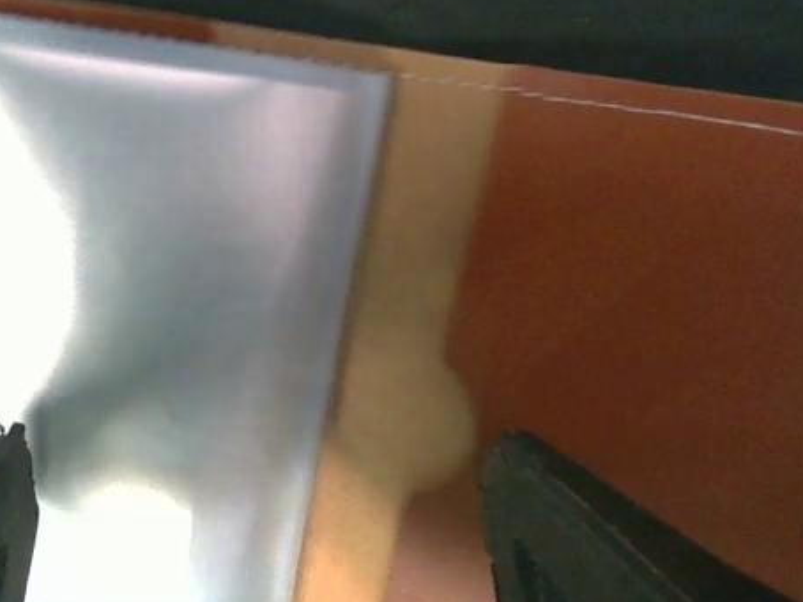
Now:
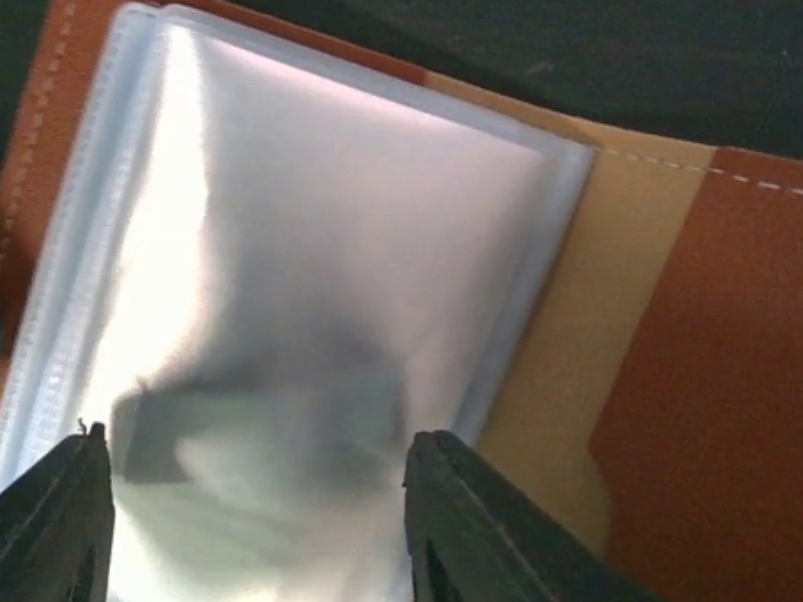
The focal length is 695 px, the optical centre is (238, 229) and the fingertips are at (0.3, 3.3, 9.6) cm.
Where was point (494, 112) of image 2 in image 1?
[283, 57]
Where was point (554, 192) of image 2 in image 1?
[363, 123]
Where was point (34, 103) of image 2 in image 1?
out of view
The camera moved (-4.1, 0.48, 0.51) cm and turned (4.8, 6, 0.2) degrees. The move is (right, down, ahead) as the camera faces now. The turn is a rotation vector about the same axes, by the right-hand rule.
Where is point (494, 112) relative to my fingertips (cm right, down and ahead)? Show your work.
Match in image 1: (283, 57)
Lens distortion: small
With the camera's turn undone = (283, 57) rotated by (-4.8, -6, -0.2) degrees = (209, 118)
Disparity in x = 209 − 494 = -285 px
Pixels from centre = 209 − 238 = -29 px
Depth = (focal length × move right − pixels from centre × move ahead) / disparity = (695 × (-4.1) − (-29) × 0.51) / (-285) = (-2849.5 − (-14.79)) / (-285) = -2834.71 / (-285) = 9.9 cm
Right of the camera = (x − centre x) × depth / focal length = (494 − 238) × 9.9 / 695 = 3.6 cm
Down from the camera = (y − centre y) × depth / focal length = (112 − 229) × 9.9 / 695 = -1.7 cm
From the fingertips = (right, down, depth) − fingertips = (3.6, -1.7, 9.9) − (0.3, 3.3, 9.6) = (3.3, -5.0, 0.3) cm
Between the fingers? no
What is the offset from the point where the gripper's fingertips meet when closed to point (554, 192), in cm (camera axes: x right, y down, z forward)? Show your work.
Match in image 1: (363, 123)
Lens distortion: small
With the camera's turn undone = (363, 123) rotated by (-4.8, -6, -0.2) degrees = (288, 183)
Disparity in x = 288 − 554 = -266 px
Pixels from centre = 288 − 238 = 50 px
Depth = (focal length × move right − pixels from centre × move ahead) / disparity = (695 × (-4.1) − 50 × 0.51) / (-266) = (-2849.5 − 25.5) / (-266) = -2875 / (-266) = 10.8 cm
Right of the camera = (x − centre x) × depth / focal length = (554 − 238) × 10.8 / 695 = 4.9 cm
Down from the camera = (y − centre y) × depth / focal length = (192 − 229) × 10.8 / 695 = -0.6 cm
From the fingertips = (right, down, depth) − fingertips = (4.9, -0.6, 10.8) − (0.3, 3.3, 9.6) = (4.6, -3.9, 1.2) cm
Between the fingers? no
